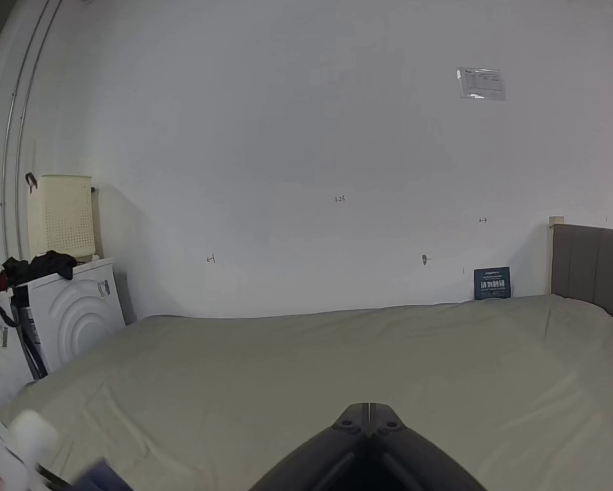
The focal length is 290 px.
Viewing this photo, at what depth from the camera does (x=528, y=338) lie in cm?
59.5

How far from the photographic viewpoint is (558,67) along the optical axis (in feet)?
2.880

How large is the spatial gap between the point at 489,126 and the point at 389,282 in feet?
2.726

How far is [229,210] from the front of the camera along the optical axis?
4.314 ft

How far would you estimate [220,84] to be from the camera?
4.196 feet

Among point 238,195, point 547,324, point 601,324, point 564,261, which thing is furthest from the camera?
point 238,195

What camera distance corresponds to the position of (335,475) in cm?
5.9

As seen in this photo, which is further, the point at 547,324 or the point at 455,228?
the point at 455,228

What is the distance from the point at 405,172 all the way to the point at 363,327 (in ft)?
2.147

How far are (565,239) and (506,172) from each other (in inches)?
15.38

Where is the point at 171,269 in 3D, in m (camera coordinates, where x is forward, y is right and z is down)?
(1.421, -0.707, 0.107)

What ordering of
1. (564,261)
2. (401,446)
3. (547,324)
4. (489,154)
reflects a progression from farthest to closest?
(489,154), (564,261), (547,324), (401,446)

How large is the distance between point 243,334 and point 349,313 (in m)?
0.419

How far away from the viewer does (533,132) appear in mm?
964

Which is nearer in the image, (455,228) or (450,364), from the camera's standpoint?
(450,364)

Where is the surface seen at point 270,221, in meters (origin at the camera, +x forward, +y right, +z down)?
(1.274, -0.159, -0.108)

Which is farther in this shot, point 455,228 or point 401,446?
point 455,228

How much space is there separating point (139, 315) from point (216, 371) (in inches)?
41.79

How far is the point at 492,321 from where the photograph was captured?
76.6 cm

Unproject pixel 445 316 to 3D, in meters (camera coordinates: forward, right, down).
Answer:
(0.904, 0.480, 0.246)

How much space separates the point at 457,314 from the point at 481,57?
1175mm

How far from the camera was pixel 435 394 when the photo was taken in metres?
0.490

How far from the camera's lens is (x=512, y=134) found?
3.269ft
